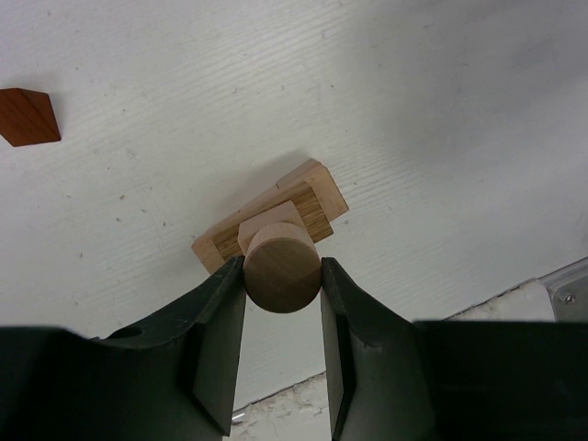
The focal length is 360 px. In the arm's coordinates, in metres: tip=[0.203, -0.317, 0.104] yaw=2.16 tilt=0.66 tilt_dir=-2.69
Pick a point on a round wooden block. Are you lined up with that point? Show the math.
Round wooden block: pixel (281, 280)
Where the gripper would land if lowered vertically: (280, 282)
Offset right in the picture: about -0.001 m
Offset up in the picture: about 0.006 m
Picture right, in the arm's axes = (cos(yaw), sin(yaw)) = (cos(2.16), sin(2.16)) = (-0.556, 0.831)
Picture up, in the arm's axes = (-sin(yaw), cos(yaw)) = (-0.831, -0.556)
Move = offset right * picture right + offset up * picture up = -0.001 * (-0.556, 0.831) + 0.006 * (-0.831, -0.556) = (-0.004, -0.004) m
Goal = tip + move = (0.203, -0.317) + (-0.004, -0.004) = (0.199, -0.321) m
Distance to move = sqrt((-0.004)^2 + (-0.004)^2) = 0.006 m
Lined up (within 0.02 m)? 0.006 < 0.02, so yes
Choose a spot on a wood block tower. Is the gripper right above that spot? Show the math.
Wood block tower: pixel (308, 197)
Where the gripper would land if lowered vertically: (280, 282)
Offset right in the picture: about 0.018 m
Offset up in the picture: about 0.030 m
Picture right, in the arm's axes = (cos(yaw), sin(yaw)) = (cos(2.16), sin(2.16)) = (-0.556, 0.831)
Picture up, in the arm's axes = (-sin(yaw), cos(yaw)) = (-0.831, -0.556)
Move = offset right * picture right + offset up * picture up = 0.018 * (-0.556, 0.831) + 0.030 * (-0.831, -0.556) = (-0.035, -0.002) m
Goal = tip + move = (0.203, -0.317) + (-0.035, -0.002) = (0.168, -0.319) m
Distance to move = sqrt((-0.035)^2 + (-0.002)^2) = 0.035 m
Lined up (within 0.02 m)? 0.035 >= 0.02, so no
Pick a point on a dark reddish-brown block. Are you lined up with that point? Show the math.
Dark reddish-brown block: pixel (28, 117)
Where the gripper would land if lowered vertically: (280, 282)
Offset right in the picture: about -0.139 m
Offset up in the picture: about 0.074 m
Picture right, in the arm's axes = (cos(yaw), sin(yaw)) = (cos(2.16), sin(2.16)) = (-0.556, 0.831)
Picture up, in the arm's axes = (-sin(yaw), cos(yaw)) = (-0.831, -0.556)
Move = offset right * picture right + offset up * picture up = -0.139 * (-0.556, 0.831) + 0.074 * (-0.831, -0.556) = (0.016, -0.157) m
Goal = tip + move = (0.203, -0.317) + (0.016, -0.157) = (0.219, -0.474) m
Distance to move = sqrt(0.016^2 + (-0.157)^2) = 0.158 m
Lined up (within 0.02 m)? 0.158 >= 0.02, so no
